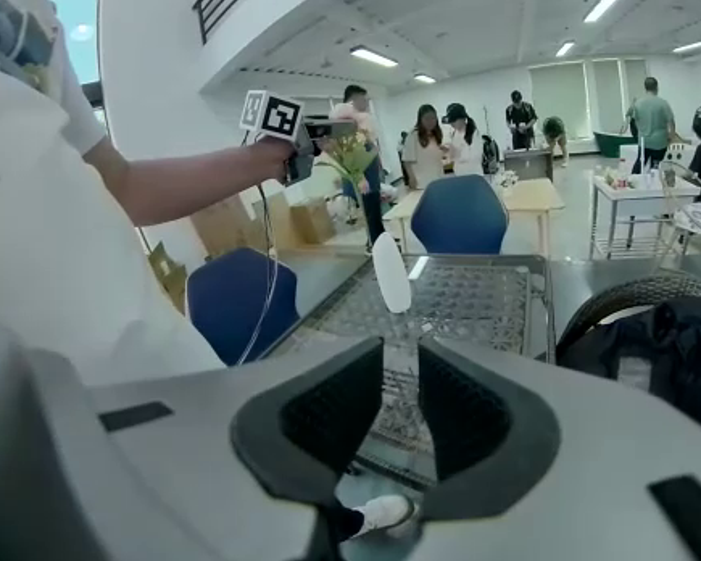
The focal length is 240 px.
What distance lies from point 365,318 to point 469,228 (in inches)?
25.33

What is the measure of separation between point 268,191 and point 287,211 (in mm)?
470

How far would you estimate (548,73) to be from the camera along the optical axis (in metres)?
2.992

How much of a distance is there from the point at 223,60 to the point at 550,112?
651.2cm

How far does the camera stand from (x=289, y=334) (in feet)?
2.273

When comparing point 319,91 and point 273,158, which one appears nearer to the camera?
point 273,158

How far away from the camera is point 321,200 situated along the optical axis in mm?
4027

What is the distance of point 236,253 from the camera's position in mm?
999

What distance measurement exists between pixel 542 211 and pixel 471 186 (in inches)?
30.92

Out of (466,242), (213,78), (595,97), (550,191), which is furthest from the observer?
(595,97)

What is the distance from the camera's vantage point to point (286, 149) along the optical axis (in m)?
0.367

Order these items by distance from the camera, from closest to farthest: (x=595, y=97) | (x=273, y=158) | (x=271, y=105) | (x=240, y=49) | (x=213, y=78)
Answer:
(x=271, y=105), (x=273, y=158), (x=240, y=49), (x=213, y=78), (x=595, y=97)

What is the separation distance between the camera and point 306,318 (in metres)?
0.734

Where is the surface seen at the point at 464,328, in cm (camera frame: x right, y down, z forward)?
(24.9, 11.5, 51.1)

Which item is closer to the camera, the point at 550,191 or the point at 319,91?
the point at 550,191

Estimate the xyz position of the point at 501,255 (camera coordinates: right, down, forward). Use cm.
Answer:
(45.9, -6.1, 64.8)

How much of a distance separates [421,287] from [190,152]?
342.4 cm

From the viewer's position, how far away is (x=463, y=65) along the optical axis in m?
3.785

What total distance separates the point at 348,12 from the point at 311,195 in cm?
311.9

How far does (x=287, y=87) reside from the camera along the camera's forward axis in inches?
136.53

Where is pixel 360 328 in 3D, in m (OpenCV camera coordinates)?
(0.023, 0.123, 0.644)

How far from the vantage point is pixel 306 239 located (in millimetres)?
4152

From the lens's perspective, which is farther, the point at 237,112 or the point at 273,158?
the point at 237,112
